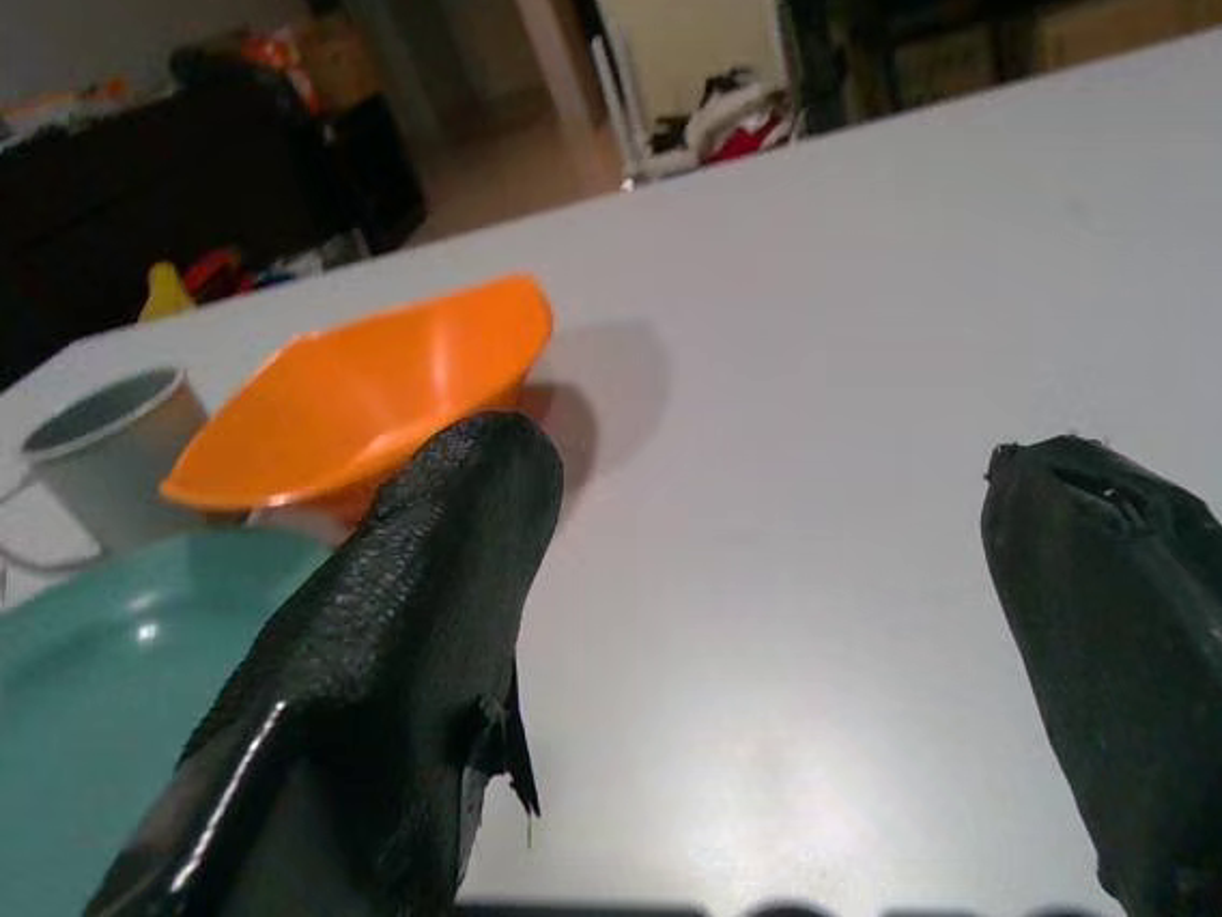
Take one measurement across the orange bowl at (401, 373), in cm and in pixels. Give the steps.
Physical size ≈ 17.5 cm
Edges: (215, 511), (530, 278)
Size in pixels = √((530 - 215)² + (511 - 278)²) = 392 px
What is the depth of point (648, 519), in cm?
34.6
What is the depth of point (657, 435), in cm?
39.5
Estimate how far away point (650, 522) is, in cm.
34.5
